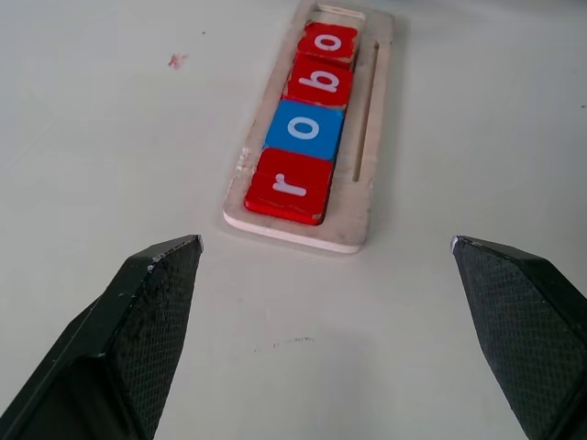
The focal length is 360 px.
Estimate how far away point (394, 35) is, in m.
0.21
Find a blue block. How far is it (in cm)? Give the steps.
Location: (304, 128)
Opposite edges: (271, 122), (339, 136)
Span in the image = sqrt((339 - 271)^2 + (136 - 122)^2) = 69 px
Real span ≈ 3.0 cm
Depth = focal length * real span / span in the image = 360 * 3.0 / 69 = 15.7 cm
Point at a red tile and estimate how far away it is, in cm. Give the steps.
Location: (288, 188)
Opposite edges: (253, 177), (327, 195)
Span in the image = sqrt((327 - 253)^2 + (195 - 177)^2) = 76 px
Real span ≈ 3.0 cm
Depth = focal length * real span / span in the image = 360 * 3.0 / 76 = 14.2 cm
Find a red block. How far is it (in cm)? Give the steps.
Location: (316, 82)
Opposite edges: (290, 76), (350, 94)
Span in the image = sqrt((350 - 290)^2 + (94 - 76)^2) = 63 px
Real span ≈ 3.0 cm
Depth = focal length * real span / span in the image = 360 * 3.0 / 63 = 17.1 cm
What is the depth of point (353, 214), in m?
0.14
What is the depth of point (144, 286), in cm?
6.6
